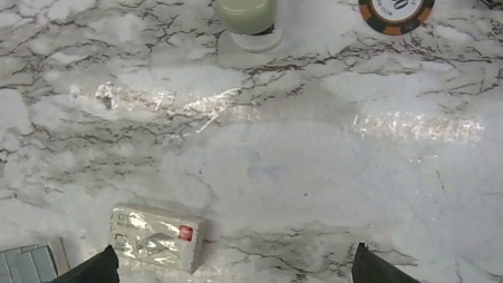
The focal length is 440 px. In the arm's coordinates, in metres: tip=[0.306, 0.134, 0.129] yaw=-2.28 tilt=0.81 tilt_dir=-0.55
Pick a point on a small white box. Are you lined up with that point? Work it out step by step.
Small white box: at (158, 236)
Where the gripper would land if lowered straight down: (274, 224)
Offset right in the picture: about -0.066 m
Offset up in the picture: about -0.006 m
Picture right, in the arm's axes = (cos(yaw), sin(yaw)) = (cos(-2.28), sin(-2.28)) = (-0.651, -0.759)
Picture up, in the arm's axes = (-sin(yaw), cos(yaw)) = (0.759, -0.651)
Move = offset right * picture right + offset up * picture up = -0.066 * (-0.651, -0.759) + (-0.006) * (0.759, -0.651) = (0.038, 0.054) m
Goal = tip + move = (0.306, 0.134) + (0.038, 0.054) = (0.344, 0.188) m
Length of the move = sqrt(0.038^2 + 0.054^2) = 0.066 m
Lined up (within 0.02 m)? 0.066 >= 0.02, so no
